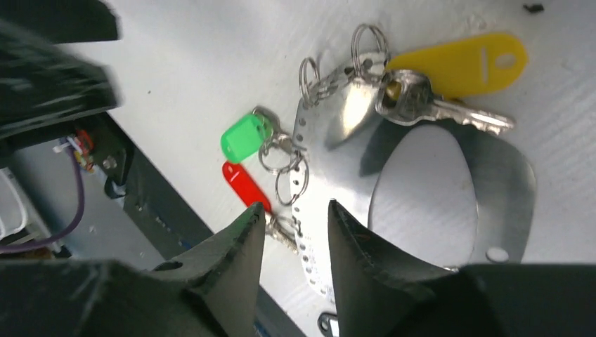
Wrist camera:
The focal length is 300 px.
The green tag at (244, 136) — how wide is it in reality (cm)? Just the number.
2.3
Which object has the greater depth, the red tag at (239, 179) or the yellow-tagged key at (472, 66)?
red tag
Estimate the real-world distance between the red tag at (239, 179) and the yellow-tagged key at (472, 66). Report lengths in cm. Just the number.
15.3
